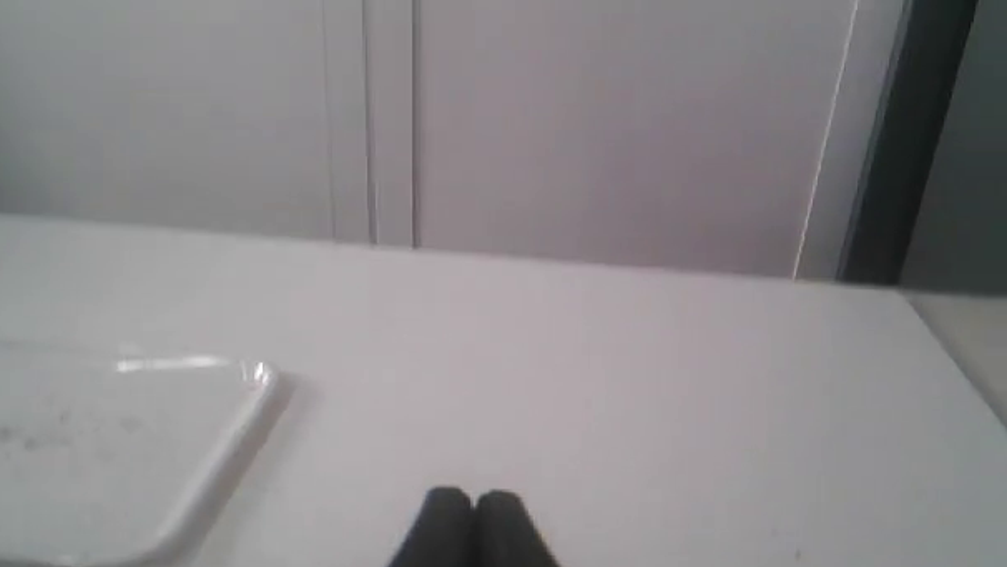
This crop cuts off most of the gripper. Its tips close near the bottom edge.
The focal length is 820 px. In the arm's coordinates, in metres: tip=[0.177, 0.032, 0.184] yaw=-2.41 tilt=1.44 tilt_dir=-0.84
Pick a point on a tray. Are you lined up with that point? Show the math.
Tray: pixel (95, 444)
Spot straight below the gripper: below the image
Gap right in the image ≈ -0.211 m
Gap up in the image ≈ 0.295 m
Image right, in the arm's axes = (cos(yaw), sin(yaw)) = (cos(-2.41), sin(-2.41)) = (-0.744, -0.668)
Image up, in the arm's axes = (-sin(yaw), cos(yaw)) = (0.668, -0.744)
Move = gap right × image right + gap up × image up = -0.211 × (-0.744, -0.668) + 0.295 × (0.668, -0.744) = (0.354, -0.079) m
Target = tip + move = (0.177, 0.032) + (0.354, -0.079) = (0.531, -0.047) m
Distance to move = √(0.354² + (-0.079)²) = 0.363 m
Lined up (within 0.02 m)? 0.363 ≥ 0.02, so no
